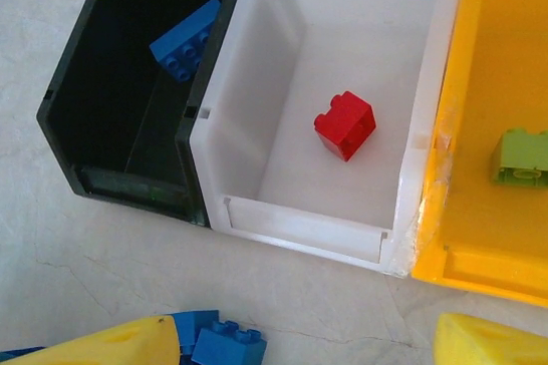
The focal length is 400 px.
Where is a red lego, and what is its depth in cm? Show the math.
Location: (346, 125)
Edges: (326, 146), (364, 101)
Size in pixels = √((364 − 326)² + (146 − 101)²) = 59 px
True size ≈ 3.5 cm
Depth = focal length × true size ÷ size in pixels = 400 × 3.5 ÷ 59 = 23.7 cm
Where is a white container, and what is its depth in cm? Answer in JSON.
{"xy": [333, 19], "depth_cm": 29.1}
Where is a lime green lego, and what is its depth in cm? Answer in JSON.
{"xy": [527, 159], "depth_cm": 20.0}
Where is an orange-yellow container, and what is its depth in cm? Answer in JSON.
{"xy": [536, 60], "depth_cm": 24.3}
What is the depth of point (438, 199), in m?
0.17
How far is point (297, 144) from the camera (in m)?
0.28
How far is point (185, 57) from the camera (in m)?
0.30
